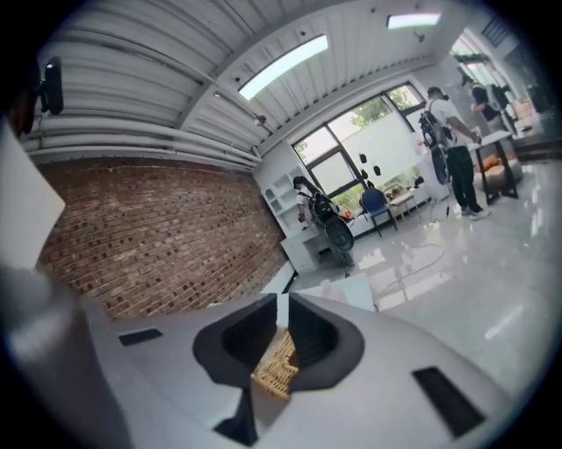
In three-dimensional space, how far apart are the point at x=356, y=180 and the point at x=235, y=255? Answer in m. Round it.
around 2.83 m
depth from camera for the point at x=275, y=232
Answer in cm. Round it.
around 280 cm
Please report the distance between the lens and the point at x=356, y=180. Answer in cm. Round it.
around 262 cm
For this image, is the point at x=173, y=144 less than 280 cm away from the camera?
yes
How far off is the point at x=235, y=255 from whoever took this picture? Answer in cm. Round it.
around 172 cm
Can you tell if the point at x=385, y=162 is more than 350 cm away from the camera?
no
